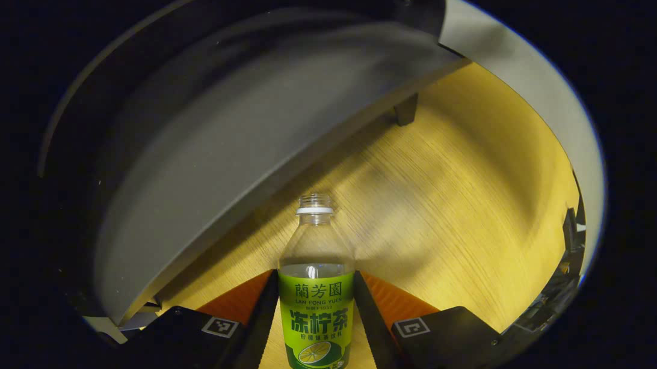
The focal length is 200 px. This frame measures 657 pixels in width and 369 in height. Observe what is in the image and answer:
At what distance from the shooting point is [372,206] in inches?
7.42

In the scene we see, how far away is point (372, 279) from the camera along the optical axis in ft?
0.388

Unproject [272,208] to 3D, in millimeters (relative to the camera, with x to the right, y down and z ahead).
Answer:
(-60, 29, 198)

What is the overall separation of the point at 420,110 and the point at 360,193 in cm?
14.9

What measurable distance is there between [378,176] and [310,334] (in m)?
0.175

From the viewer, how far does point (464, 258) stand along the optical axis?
0.162m

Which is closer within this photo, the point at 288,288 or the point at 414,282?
the point at 288,288

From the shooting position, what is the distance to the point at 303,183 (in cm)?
20.2

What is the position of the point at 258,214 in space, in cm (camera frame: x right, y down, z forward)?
(-7.6, 3.7, 19.7)

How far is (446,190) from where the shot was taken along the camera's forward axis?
0.605ft

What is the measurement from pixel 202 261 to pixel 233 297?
5.96 inches

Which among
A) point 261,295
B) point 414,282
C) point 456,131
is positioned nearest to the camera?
point 261,295

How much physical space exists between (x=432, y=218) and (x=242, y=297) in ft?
0.617

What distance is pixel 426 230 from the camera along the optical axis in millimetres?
176

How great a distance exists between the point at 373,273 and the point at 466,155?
0.632 ft

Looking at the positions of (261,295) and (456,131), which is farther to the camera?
(456,131)

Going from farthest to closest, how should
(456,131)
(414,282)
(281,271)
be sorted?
1. (456,131)
2. (414,282)
3. (281,271)

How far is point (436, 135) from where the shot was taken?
202 millimetres

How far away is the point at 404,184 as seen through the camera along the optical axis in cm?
19.1

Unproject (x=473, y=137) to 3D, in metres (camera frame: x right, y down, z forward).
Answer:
(0.197, -0.076, 0.198)

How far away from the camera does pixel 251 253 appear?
186 millimetres

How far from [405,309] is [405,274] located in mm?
105

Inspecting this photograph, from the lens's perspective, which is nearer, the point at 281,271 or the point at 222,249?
the point at 281,271
